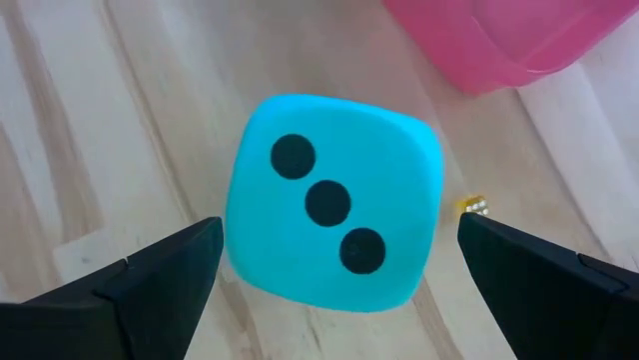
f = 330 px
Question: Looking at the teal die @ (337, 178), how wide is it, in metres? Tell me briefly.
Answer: The width across the teal die @ (337, 178) works out to 0.075 m.

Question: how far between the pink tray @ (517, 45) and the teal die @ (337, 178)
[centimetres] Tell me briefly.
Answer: The pink tray @ (517, 45) and the teal die @ (337, 178) sit about 15.4 cm from each other.

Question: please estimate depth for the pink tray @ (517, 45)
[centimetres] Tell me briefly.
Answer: Looking through the camera, the pink tray @ (517, 45) is about 19.1 cm away.

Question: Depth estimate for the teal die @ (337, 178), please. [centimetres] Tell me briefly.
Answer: Seen from the camera, the teal die @ (337, 178) lies at a depth of 11.9 cm.

